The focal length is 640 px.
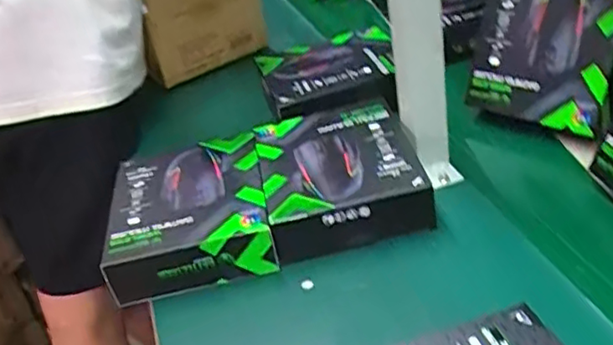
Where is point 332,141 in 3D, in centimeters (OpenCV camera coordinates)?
(2.8, -3.3, 67.7)

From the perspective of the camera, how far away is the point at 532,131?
752 mm

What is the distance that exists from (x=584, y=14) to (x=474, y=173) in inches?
9.24

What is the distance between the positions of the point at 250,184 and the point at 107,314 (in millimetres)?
440

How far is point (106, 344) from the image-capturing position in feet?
3.301

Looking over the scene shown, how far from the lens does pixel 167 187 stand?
646 mm

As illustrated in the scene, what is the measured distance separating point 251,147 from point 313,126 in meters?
0.072

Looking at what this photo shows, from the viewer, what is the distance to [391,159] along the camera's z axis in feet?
2.072

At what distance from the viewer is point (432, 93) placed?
2.082 feet

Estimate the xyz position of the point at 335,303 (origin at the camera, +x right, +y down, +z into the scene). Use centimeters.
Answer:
(2.9, 13.1, 63.8)

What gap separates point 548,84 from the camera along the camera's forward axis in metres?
0.690

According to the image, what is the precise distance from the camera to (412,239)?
0.613 metres

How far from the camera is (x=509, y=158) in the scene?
2.557 feet

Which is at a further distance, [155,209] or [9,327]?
[9,327]

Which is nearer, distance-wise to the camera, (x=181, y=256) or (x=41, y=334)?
(x=181, y=256)

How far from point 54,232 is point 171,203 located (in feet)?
1.632

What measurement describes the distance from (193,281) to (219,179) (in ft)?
0.385

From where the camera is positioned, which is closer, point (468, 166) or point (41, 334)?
point (468, 166)

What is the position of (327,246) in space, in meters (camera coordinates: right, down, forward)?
(0.020, 0.070, 0.607)

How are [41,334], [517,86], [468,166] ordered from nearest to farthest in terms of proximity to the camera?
[517,86] → [468,166] → [41,334]

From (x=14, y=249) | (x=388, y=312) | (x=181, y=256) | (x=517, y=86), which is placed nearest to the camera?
(x=181, y=256)

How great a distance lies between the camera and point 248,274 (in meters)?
0.606

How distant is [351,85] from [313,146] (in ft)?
0.521
